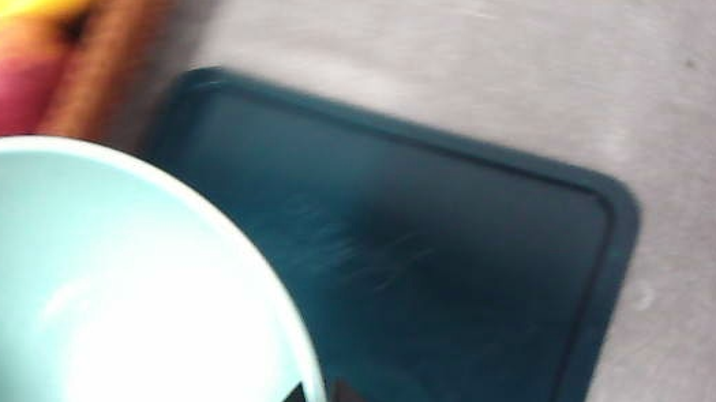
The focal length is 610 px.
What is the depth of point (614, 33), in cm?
32.9
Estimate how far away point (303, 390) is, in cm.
11.5
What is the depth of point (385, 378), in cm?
30.6
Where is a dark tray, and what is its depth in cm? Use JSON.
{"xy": [452, 266], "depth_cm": 31.3}
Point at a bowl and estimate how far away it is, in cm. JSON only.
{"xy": [87, 338], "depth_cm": 17.6}
